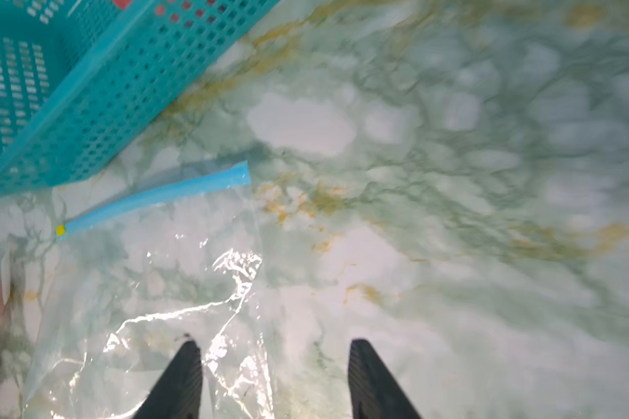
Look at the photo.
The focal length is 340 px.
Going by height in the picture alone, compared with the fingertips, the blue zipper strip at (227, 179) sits higher.
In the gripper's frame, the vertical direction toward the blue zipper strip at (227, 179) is down.
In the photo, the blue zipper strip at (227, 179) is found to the left of the gripper.
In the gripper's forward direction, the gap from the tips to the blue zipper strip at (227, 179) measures 16.1 cm.
